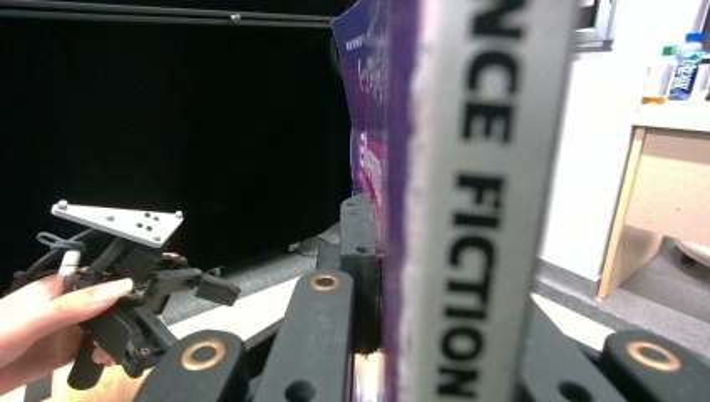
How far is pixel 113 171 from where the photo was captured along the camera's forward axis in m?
1.062

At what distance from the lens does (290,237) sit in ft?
5.235

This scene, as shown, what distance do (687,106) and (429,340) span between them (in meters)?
1.526

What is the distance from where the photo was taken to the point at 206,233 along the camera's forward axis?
1332 millimetres

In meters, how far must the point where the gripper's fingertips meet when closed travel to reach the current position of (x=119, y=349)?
0.259

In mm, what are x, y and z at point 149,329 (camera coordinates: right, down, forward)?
(-153, 96, 272)

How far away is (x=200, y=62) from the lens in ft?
3.693

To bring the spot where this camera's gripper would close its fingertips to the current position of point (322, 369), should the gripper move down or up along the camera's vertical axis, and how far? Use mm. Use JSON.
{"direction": "down", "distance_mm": 18}

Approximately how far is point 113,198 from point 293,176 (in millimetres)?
637

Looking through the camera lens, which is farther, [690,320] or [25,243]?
[690,320]

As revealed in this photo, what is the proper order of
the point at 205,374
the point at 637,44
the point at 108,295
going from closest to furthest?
the point at 205,374, the point at 108,295, the point at 637,44

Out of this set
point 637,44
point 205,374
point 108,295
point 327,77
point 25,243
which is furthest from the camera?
point 327,77

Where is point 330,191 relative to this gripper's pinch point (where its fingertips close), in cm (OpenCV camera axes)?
(-11.5, -4.8, 154.9)

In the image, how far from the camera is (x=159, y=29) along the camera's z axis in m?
1.023

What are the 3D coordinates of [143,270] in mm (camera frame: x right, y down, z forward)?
(-171, 57, 294)

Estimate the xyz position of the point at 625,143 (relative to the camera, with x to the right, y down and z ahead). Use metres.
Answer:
(0.907, -0.193, 1.206)

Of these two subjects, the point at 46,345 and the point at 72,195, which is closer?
the point at 46,345

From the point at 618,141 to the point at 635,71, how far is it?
0.224 m

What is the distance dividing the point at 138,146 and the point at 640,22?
157.5 cm

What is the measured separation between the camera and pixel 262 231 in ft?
4.886

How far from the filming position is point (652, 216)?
1211mm

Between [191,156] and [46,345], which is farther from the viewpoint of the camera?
[191,156]

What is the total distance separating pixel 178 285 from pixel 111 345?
73 mm

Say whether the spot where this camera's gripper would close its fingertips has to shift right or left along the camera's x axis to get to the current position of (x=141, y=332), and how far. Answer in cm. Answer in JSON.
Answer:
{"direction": "left", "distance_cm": 16.8}

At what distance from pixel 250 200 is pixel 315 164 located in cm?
31.5

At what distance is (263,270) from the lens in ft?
5.140

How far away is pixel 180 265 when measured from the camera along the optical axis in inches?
14.08
